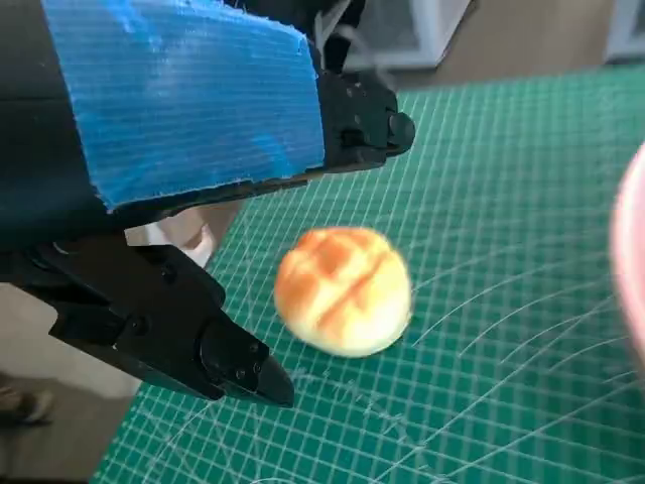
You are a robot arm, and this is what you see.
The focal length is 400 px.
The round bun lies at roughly 202 millimeters from the camera.
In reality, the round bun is 74 millimeters wide.
